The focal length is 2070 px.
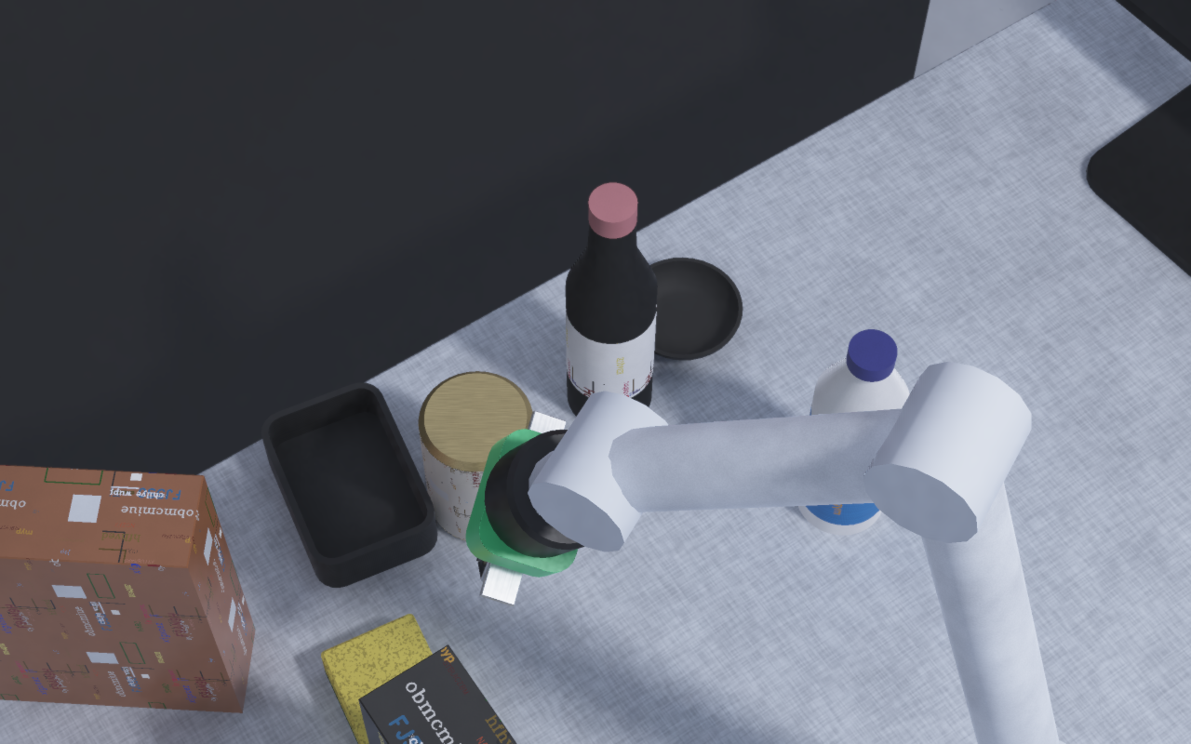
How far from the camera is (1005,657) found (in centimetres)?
101.4

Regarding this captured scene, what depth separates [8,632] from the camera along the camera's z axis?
4.097 ft

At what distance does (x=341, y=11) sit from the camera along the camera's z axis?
5.621 ft

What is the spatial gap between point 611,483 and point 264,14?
0.784 metres

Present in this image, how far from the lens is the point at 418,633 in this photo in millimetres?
1339

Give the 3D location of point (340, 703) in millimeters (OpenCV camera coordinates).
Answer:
(-165, 214, 1340)

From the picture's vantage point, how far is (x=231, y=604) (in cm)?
128.5

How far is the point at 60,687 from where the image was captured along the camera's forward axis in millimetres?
1320

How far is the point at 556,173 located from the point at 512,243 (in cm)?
9.7

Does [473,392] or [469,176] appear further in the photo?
[469,176]

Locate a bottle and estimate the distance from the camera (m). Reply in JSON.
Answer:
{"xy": [610, 305], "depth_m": 1.322}

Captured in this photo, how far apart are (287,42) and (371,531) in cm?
49.2

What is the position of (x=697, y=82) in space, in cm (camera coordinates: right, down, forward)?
(10.4, -29.7, 212.6)

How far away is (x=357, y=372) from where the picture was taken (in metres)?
2.163

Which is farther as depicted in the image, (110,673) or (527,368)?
(527,368)

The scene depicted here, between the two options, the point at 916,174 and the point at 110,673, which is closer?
the point at 110,673

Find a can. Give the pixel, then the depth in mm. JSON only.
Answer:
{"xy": [465, 439], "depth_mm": 1321}

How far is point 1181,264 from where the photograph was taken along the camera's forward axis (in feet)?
4.979

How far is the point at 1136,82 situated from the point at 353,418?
664 millimetres
